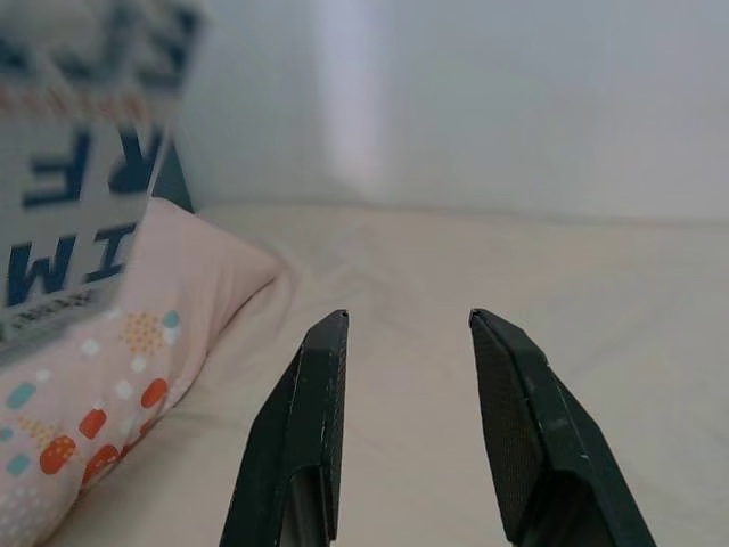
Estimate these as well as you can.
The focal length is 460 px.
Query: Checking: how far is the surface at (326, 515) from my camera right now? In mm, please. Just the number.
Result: 72
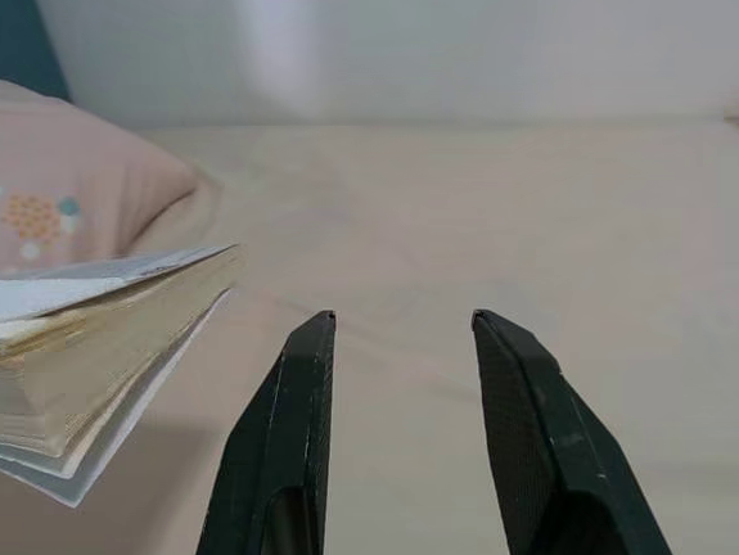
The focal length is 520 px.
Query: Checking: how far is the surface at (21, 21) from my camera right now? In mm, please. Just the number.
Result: 829
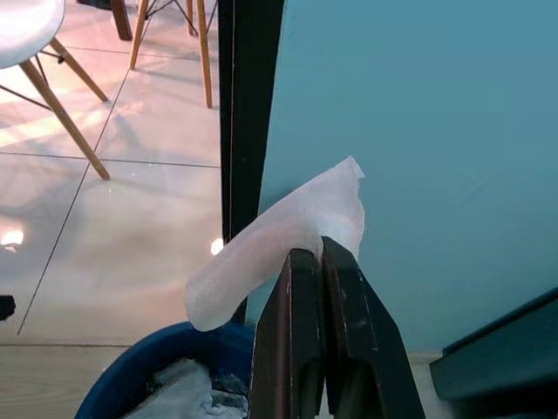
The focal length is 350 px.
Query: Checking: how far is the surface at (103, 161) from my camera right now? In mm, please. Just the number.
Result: 1052
